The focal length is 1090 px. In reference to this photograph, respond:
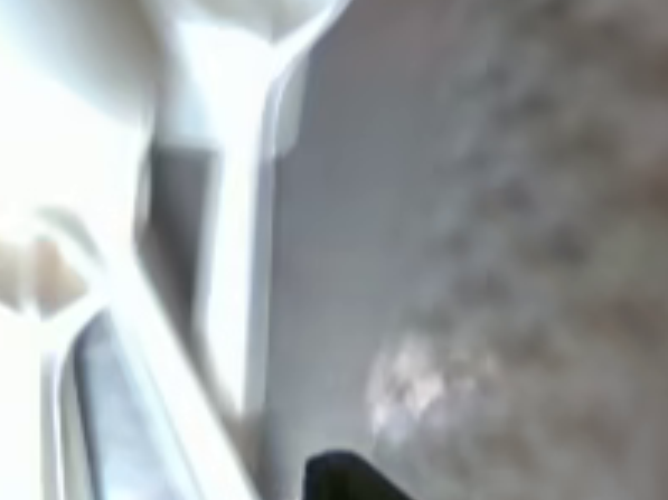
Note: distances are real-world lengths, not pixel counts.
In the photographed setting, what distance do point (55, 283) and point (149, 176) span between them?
0.084 ft

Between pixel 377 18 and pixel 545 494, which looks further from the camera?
pixel 545 494

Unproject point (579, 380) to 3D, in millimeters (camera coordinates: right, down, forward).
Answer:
(43, 24, 226)

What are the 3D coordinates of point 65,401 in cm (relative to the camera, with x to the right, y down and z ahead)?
(-5.0, 2.9, 20.4)

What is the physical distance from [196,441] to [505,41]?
95mm

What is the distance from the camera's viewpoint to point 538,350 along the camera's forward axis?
0.732ft

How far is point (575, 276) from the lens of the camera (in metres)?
0.219

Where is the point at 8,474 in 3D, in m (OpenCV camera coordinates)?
(-0.065, 0.046, 0.216)

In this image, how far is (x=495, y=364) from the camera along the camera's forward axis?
0.223 metres

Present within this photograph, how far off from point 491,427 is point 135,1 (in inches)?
4.24

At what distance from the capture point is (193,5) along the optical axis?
0.181 meters

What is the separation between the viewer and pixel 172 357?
21.0 cm

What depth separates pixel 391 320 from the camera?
0.217 m

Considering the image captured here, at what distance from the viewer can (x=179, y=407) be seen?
0.707 ft

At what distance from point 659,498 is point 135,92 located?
12.9 centimetres

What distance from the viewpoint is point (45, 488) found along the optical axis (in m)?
0.210

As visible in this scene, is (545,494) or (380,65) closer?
(380,65)

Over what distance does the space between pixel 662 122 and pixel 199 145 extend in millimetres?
81

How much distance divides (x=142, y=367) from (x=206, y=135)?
47 mm

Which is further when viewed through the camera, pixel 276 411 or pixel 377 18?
pixel 276 411

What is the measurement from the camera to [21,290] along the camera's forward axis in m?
0.191
